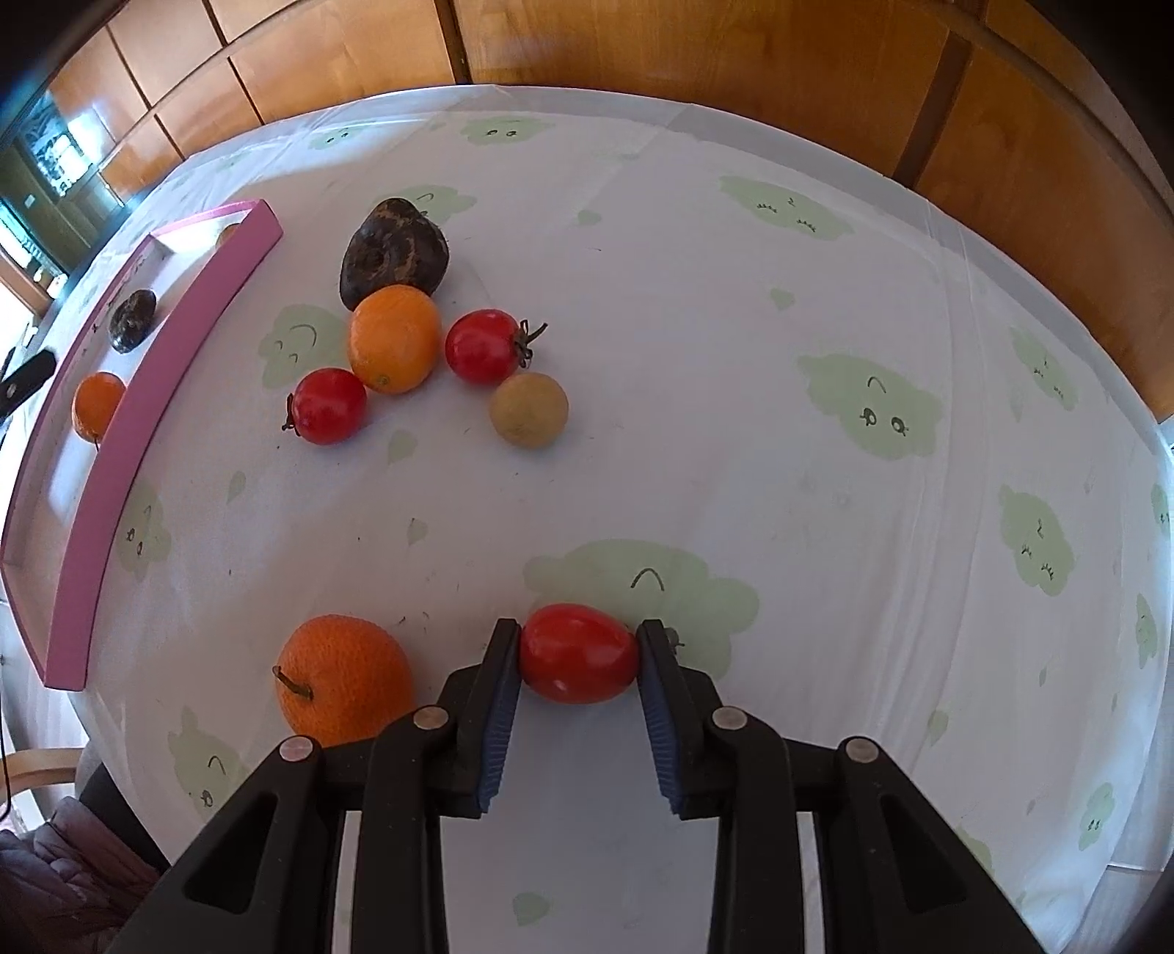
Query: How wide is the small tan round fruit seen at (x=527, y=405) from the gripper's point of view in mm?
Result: 23 millimeters
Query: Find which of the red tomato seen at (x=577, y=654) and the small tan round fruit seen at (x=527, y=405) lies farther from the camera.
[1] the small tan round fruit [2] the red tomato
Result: [1]
